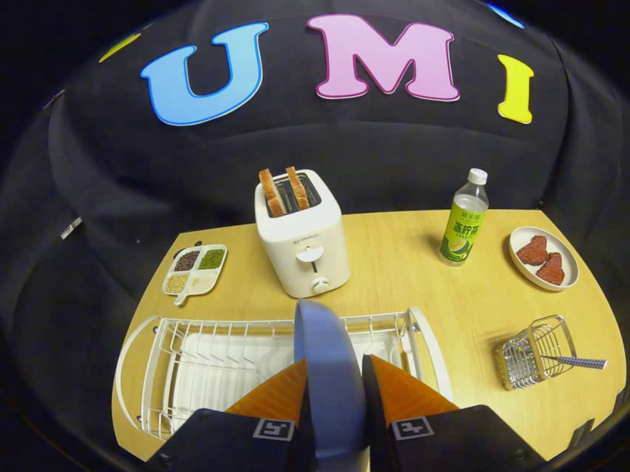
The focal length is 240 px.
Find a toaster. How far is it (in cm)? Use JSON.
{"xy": [302, 234], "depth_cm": 30.6}
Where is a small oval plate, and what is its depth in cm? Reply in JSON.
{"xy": [543, 258], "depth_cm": 40.9}
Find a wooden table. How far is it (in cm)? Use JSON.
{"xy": [410, 267], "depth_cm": 46.2}
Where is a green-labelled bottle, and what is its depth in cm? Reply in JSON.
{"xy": [465, 222], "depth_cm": 36.2}
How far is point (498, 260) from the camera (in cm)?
44.7
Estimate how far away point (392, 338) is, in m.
0.342
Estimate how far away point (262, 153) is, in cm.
47.6
